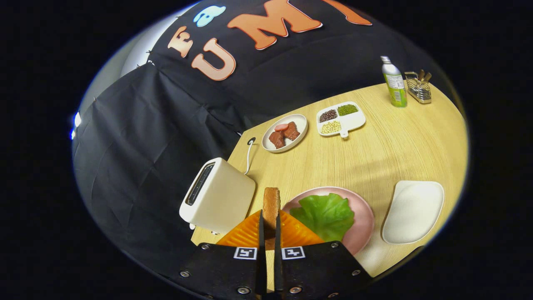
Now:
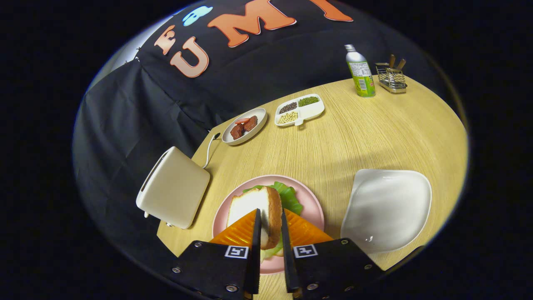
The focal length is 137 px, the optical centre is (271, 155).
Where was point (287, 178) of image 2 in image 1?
[343, 189]
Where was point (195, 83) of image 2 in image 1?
[222, 86]
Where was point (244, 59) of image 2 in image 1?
[273, 62]
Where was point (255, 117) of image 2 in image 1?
[293, 124]
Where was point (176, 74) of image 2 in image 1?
[200, 77]
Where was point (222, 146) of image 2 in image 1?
[261, 153]
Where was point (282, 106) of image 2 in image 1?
[320, 114]
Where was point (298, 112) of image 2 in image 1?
[340, 122]
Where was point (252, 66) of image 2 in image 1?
[283, 69]
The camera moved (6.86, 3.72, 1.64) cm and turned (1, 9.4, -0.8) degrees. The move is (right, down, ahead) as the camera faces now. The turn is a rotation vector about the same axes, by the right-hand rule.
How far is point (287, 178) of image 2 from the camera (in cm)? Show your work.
Same point in image 1: (343, 189)
Lens distortion: too large to triangulate
Estimated depth ≈ 23.2 cm
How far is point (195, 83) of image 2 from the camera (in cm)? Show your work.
Same point in image 1: (222, 86)
Lens distortion: too large to triangulate
Estimated depth ≈ 68.7 cm
